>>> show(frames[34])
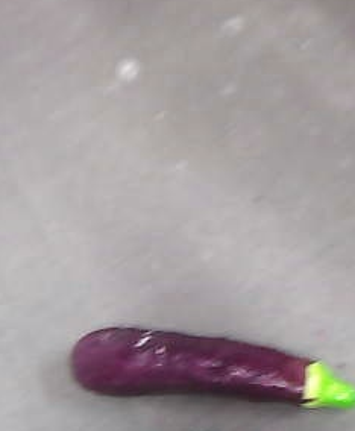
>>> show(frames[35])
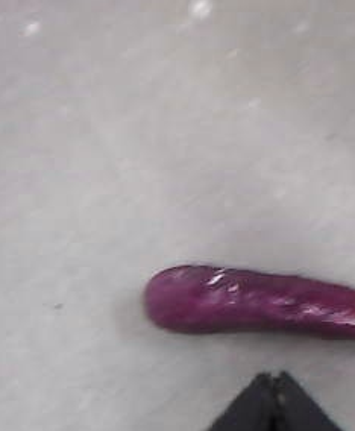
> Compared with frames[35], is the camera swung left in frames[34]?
No.
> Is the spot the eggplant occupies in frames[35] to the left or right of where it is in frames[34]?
Right.
